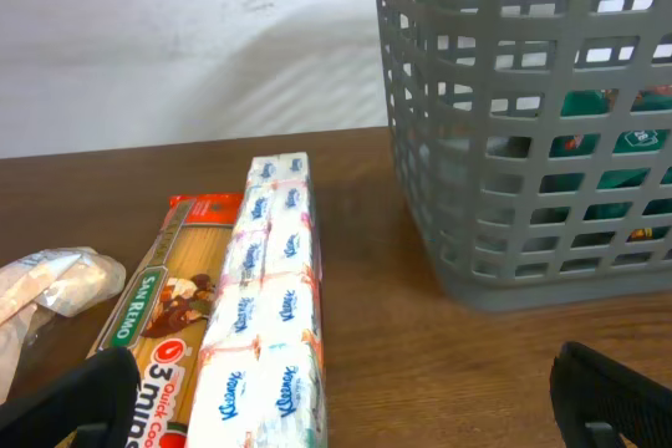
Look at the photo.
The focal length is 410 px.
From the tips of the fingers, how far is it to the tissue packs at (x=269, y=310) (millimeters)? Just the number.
132
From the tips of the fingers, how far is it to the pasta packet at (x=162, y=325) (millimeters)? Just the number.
213
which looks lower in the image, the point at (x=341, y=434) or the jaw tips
the point at (x=341, y=434)
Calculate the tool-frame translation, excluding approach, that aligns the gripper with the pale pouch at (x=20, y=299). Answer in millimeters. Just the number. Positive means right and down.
-221, 87
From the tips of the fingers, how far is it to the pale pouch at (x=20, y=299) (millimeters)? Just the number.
277
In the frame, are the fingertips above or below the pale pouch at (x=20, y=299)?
below
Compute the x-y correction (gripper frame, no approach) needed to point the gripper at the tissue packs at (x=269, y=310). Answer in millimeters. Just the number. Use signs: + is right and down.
-47, 65
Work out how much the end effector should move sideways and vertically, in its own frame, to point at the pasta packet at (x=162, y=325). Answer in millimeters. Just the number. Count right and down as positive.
-127, 103
